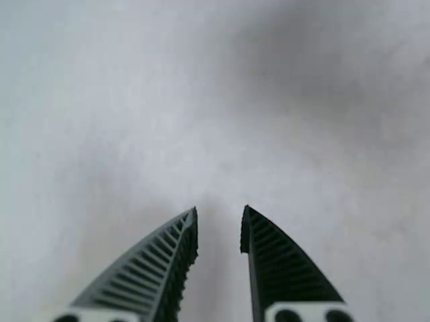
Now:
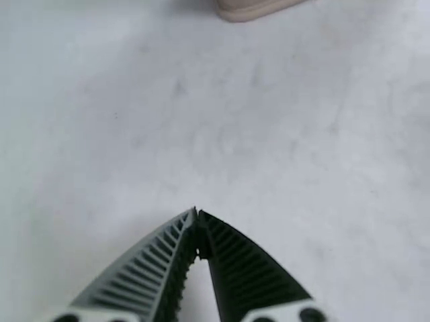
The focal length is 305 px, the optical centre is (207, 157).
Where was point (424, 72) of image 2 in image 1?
out of view
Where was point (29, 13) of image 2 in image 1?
out of view
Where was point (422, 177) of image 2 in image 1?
out of view
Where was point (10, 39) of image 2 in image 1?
out of view
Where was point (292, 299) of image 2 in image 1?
on the gripper
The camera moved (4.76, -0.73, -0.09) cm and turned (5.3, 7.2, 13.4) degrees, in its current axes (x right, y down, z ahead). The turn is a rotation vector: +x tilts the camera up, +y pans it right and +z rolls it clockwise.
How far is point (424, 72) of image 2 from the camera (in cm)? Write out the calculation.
In image 1: out of view, so can't triangulate
Estimated depth ≈ 14.8 cm
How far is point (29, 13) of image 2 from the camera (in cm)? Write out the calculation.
In image 1: out of view, so can't triangulate
Estimated depth ≈ 19.4 cm
